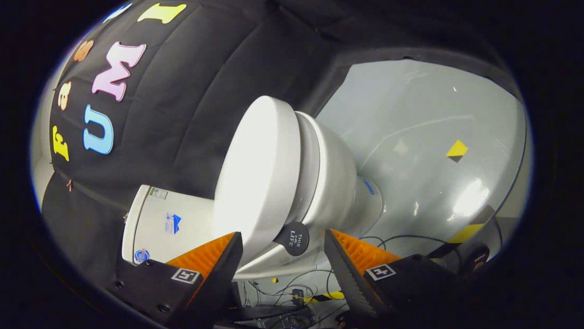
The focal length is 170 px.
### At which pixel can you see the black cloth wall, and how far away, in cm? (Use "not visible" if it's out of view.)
(195, 87), 65 centimetres

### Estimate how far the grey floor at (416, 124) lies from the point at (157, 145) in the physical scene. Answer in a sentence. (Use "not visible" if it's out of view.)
A straight line from the point at (157, 145) to the grey floor at (416, 124) would be 120 centimetres long.

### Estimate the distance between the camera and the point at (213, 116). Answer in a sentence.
The distance between the camera and the point at (213, 116) comes out to 78 centimetres.

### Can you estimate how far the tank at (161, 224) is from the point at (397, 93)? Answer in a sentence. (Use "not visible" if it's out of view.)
Between the point at (397, 93) and the tank at (161, 224), the distance is 98 centimetres.

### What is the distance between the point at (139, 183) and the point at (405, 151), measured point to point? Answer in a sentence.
The actual distance between the point at (139, 183) and the point at (405, 151) is close to 141 centimetres.

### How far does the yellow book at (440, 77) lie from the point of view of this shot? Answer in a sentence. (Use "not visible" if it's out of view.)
not visible

